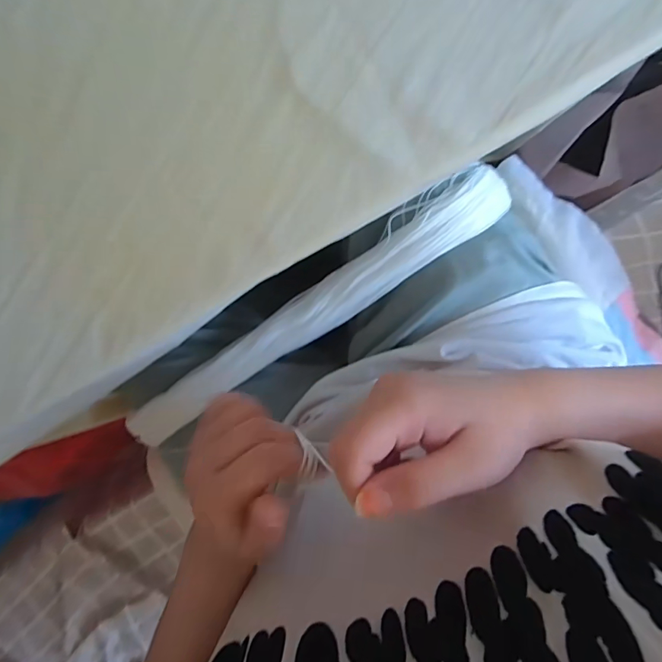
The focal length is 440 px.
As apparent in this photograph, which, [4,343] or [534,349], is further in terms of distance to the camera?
[534,349]

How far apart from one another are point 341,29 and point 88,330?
0.699ft

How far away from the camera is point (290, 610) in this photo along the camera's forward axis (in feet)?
0.94

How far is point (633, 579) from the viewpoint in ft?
0.64

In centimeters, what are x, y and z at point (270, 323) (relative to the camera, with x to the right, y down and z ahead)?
(-6.4, -1.2, 47.4)

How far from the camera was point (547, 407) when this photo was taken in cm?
25.4

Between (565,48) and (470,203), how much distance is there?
21.9 cm

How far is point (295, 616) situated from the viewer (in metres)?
0.28

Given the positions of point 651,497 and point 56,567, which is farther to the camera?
point 56,567

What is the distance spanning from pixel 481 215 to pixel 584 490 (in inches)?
10.56

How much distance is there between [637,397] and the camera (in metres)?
0.29

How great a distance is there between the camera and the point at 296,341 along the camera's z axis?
0.47 m

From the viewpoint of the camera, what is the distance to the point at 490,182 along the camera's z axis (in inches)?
17.24

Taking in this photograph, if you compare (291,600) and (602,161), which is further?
(602,161)

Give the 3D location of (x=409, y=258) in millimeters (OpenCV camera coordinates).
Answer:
(80, -76, 432)

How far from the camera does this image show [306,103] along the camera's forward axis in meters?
0.21

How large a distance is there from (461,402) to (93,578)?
2.328 ft

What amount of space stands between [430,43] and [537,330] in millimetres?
296

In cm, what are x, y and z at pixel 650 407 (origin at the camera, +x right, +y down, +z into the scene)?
(20.9, 4.8, 28.7)

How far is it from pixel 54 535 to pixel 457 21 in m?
0.81

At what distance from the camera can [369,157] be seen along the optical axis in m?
0.22

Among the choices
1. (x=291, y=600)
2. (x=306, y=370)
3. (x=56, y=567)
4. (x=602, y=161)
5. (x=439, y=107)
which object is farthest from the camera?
(x=56, y=567)

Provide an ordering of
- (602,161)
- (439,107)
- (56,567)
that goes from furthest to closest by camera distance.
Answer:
1. (56,567)
2. (602,161)
3. (439,107)
